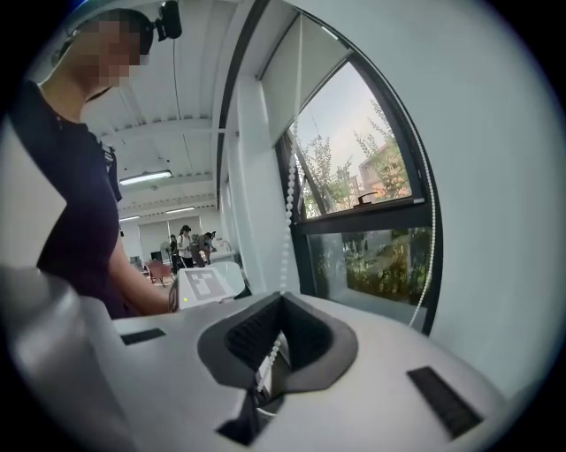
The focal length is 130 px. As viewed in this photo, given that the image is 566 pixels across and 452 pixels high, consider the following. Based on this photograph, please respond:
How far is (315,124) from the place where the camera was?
721mm

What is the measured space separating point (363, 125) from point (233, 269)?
2.059 meters

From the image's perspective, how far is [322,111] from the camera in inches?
25.24

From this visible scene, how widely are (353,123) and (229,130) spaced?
1810mm

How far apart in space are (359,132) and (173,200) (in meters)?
4.829

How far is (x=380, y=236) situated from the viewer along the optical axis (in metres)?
0.606

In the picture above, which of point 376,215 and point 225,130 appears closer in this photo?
point 376,215

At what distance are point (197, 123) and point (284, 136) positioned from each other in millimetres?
1649

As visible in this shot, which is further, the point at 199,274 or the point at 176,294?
the point at 199,274

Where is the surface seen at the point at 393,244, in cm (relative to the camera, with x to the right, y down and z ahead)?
(54.0, 8.4, 55.4)

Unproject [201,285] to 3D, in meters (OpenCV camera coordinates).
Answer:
(-0.118, 0.083, 0.163)

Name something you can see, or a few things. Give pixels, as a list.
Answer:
- white blind (296,80)
- chain (289,222)

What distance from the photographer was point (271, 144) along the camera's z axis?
2.879ft

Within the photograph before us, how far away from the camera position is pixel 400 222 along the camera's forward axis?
0.353 metres

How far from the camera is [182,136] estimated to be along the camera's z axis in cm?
162.7

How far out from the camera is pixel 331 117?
2.014ft

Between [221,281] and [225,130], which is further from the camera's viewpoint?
[225,130]

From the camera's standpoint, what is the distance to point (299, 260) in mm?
900
